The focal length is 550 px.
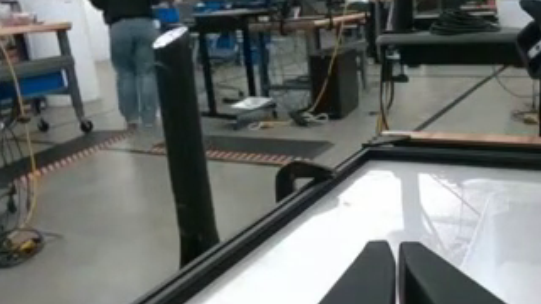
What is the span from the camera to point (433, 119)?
430.1 centimetres

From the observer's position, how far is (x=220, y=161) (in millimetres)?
4088

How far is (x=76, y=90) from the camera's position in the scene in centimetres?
529.7

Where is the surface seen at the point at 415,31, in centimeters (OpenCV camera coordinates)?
(34.3, -28.6, 127.1)

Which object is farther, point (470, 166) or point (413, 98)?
point (413, 98)

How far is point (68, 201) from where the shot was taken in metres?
3.535

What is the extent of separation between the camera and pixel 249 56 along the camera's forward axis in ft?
17.954

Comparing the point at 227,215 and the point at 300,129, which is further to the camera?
the point at 300,129

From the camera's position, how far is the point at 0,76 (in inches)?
155.91

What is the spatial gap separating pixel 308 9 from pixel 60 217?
129.14 inches

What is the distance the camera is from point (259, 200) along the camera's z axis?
3.252 m

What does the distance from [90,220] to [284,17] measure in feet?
9.620

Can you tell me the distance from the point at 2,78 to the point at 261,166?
6.004 feet

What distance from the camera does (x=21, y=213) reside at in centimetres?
343.4

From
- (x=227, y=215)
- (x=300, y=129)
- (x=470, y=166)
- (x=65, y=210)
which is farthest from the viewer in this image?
(x=300, y=129)

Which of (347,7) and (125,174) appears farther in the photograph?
(347,7)

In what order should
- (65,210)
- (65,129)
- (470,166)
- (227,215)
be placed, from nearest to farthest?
(470,166) < (227,215) < (65,210) < (65,129)

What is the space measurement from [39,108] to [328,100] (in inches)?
107.78

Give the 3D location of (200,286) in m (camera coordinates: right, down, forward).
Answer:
(-0.062, 0.124, 0.513)

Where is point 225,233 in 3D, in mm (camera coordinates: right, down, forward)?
(-217, 418, 2835)

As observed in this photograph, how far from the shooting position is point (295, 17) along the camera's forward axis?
5432mm

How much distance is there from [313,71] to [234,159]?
154.3 centimetres

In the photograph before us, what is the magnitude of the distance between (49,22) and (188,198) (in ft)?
13.402
